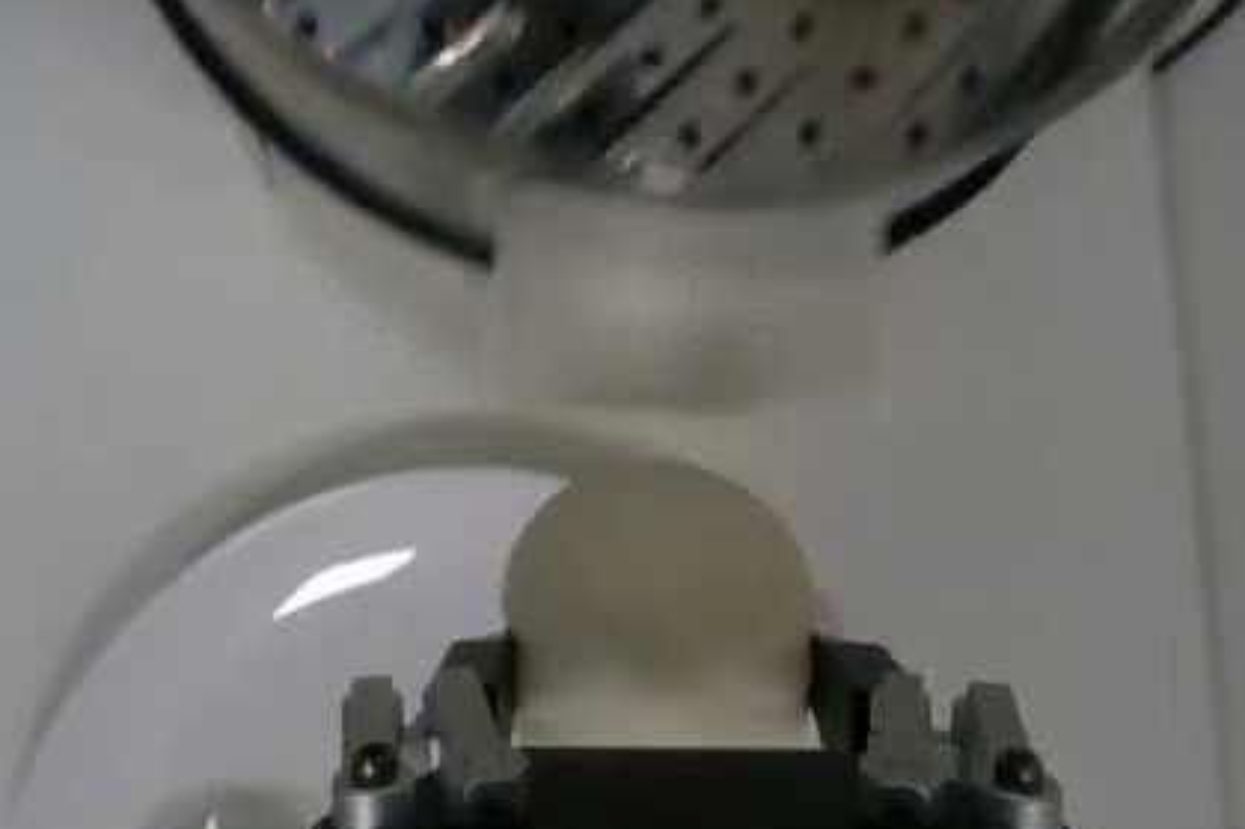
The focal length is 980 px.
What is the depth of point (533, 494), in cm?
36.3
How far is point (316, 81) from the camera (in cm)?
18.6
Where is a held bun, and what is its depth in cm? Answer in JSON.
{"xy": [658, 583], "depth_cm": 21.5}
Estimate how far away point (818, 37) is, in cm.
27.5
